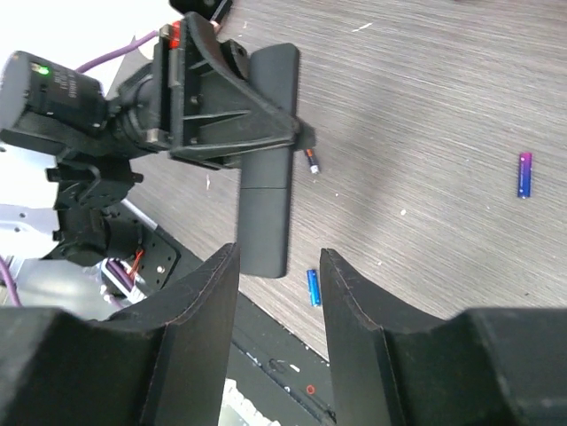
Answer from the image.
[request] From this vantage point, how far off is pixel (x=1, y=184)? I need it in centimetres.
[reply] Roughly 28.5 centimetres.
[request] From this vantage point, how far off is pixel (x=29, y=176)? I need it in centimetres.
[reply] Roughly 29.1 centimetres.
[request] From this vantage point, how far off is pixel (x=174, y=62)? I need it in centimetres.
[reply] Roughly 24.2 centimetres.
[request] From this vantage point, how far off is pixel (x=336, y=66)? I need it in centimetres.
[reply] Roughly 44.2 centimetres.
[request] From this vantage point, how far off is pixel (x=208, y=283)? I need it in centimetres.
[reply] Roughly 9.9 centimetres.
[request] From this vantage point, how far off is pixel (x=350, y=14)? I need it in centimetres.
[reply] Roughly 44.3 centimetres.
